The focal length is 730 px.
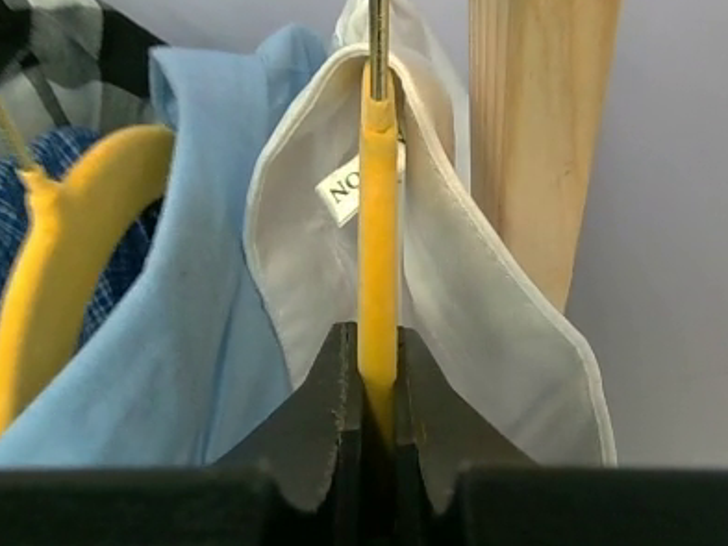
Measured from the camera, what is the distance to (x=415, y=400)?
0.335ft

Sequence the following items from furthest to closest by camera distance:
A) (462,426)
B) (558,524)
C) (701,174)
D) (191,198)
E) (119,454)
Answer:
(701,174), (191,198), (119,454), (462,426), (558,524)

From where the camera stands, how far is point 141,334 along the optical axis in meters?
0.146

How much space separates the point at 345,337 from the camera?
0.449 feet

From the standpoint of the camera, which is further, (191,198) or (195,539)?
(191,198)

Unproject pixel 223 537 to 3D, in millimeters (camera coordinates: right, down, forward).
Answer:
(-6, 12, 33)

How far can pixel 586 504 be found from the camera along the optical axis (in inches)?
1.30

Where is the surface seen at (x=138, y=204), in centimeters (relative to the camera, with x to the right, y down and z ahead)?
(-5.6, -1.7, 18.0)

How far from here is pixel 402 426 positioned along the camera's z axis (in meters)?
0.093

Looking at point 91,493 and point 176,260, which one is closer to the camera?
point 91,493

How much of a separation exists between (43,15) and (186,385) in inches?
8.49

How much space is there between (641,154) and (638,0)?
0.232 ft

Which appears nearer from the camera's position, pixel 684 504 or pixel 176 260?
pixel 684 504

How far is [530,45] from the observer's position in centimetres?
11.2

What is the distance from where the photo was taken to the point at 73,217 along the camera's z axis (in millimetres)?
154

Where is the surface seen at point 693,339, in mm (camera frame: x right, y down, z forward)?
(163, 33, 354)

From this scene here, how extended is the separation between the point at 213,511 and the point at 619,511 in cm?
1.8

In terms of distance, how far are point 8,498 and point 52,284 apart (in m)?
0.124

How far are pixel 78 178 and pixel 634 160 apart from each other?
0.268 meters

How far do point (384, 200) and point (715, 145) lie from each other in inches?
9.72

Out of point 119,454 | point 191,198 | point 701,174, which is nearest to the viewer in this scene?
point 119,454

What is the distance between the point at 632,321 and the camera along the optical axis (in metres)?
0.380

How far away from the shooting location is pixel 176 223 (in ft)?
0.522
